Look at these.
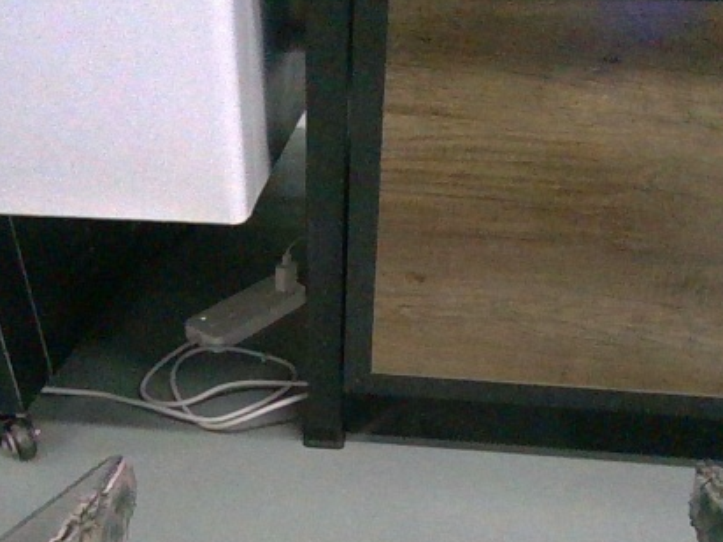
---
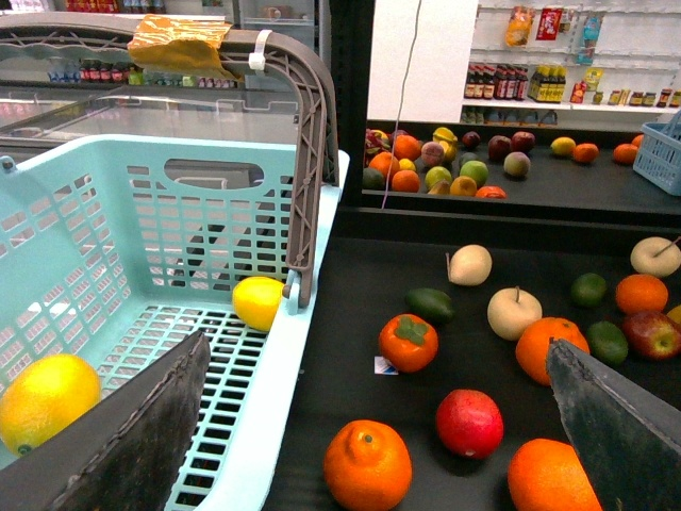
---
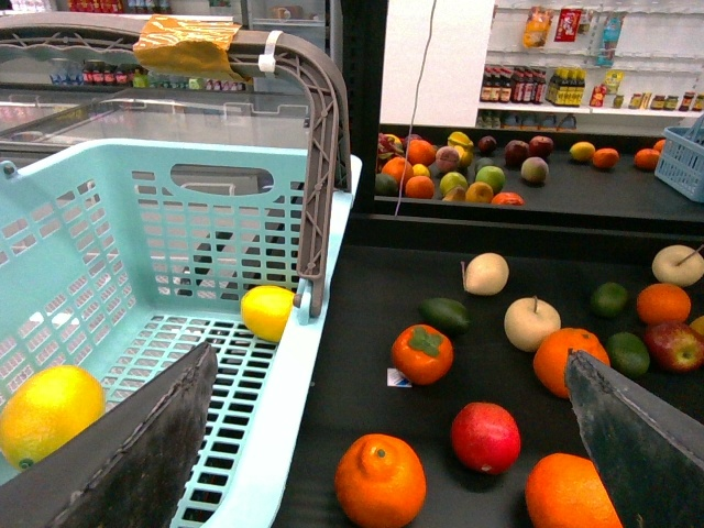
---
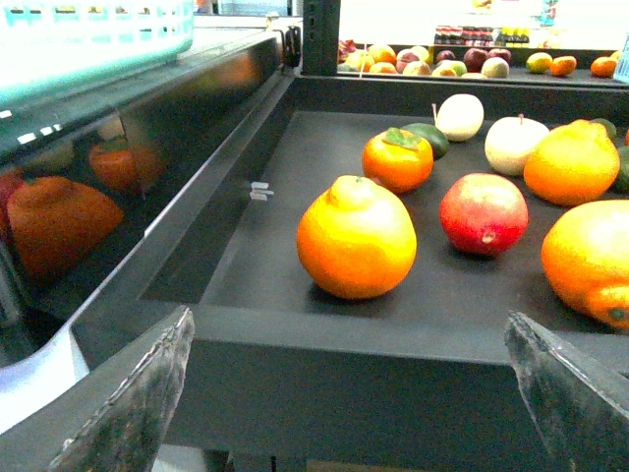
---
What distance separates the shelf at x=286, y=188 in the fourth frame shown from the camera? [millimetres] 515 millimetres.
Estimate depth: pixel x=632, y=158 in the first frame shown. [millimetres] 672 millimetres.
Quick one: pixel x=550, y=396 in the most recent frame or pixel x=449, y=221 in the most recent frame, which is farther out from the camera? Pixel x=449, y=221 in the most recent frame.
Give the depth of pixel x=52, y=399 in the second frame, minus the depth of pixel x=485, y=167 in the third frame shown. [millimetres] -978 millimetres.
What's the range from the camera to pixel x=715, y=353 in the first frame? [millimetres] 758 millimetres.
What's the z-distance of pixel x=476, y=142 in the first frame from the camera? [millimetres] 680 millimetres.
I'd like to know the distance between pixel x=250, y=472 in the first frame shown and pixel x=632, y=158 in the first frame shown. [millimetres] 556 millimetres.
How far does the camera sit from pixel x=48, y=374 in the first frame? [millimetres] 927 millimetres.
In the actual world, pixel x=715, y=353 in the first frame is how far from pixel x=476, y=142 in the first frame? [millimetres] 355 millimetres.
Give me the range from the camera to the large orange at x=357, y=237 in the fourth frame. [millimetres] 270 millimetres.
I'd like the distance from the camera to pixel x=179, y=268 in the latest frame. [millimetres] 266 millimetres.
